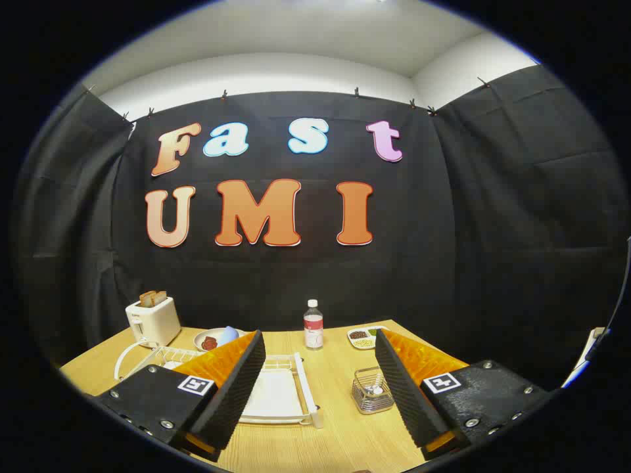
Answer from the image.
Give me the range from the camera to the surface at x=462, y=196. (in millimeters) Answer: Somewhere near 818 millimeters.
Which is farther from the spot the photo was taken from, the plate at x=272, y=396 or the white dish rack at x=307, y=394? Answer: The plate lies farther out.
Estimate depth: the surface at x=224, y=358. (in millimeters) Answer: Depth: 94 millimeters.
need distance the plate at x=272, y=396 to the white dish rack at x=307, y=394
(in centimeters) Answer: They're about 16.8 centimeters apart.
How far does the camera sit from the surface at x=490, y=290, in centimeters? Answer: It's 63.8 centimeters away.
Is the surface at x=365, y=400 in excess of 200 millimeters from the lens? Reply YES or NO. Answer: YES
